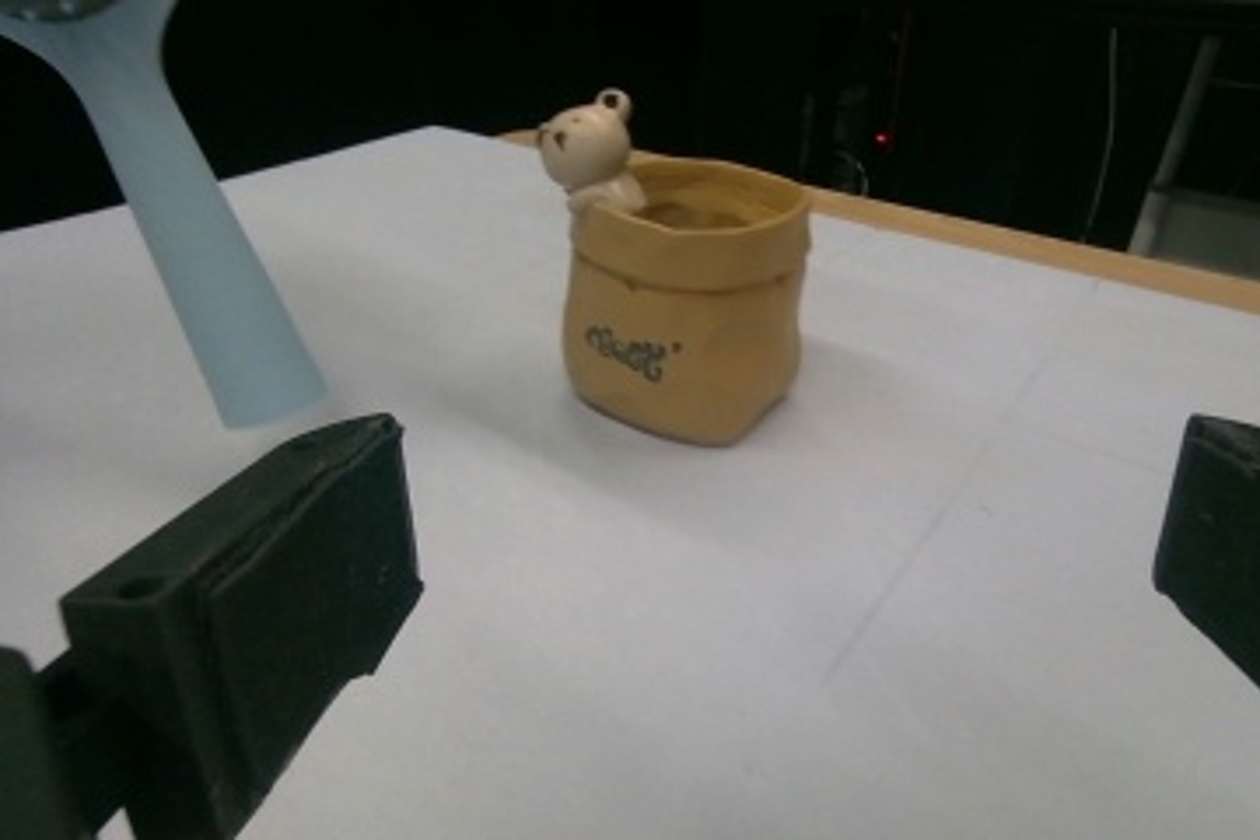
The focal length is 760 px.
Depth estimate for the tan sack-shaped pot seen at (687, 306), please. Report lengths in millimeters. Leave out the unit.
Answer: 229
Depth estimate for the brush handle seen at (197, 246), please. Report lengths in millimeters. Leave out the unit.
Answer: 212
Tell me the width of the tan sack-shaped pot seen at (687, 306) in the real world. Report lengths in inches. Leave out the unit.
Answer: 2.9
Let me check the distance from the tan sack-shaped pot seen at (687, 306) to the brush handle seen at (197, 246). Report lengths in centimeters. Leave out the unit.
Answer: 13.9
